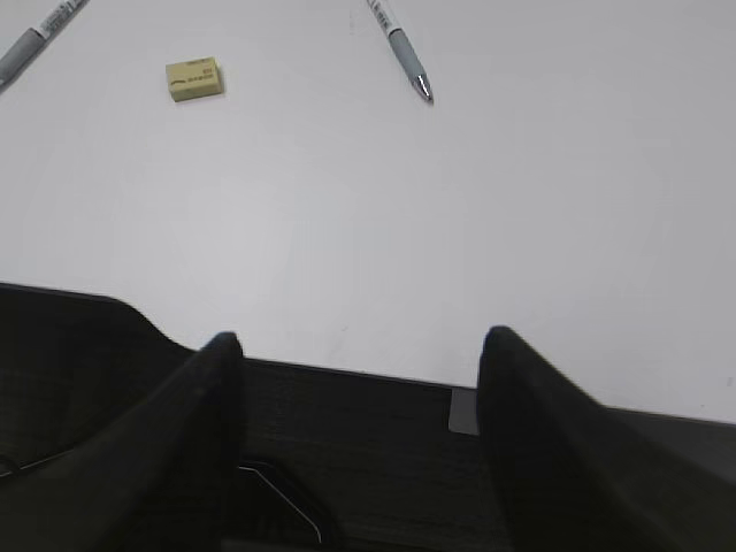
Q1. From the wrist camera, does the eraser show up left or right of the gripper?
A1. Left.

